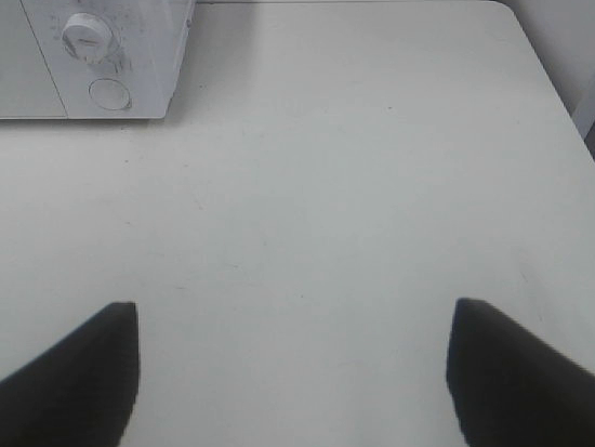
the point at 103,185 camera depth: 48 centimetres
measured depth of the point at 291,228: 44 centimetres
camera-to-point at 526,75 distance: 58 centimetres
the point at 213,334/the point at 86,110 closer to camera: The point at 213,334
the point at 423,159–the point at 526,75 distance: 19 centimetres
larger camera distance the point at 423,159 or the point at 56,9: The point at 423,159
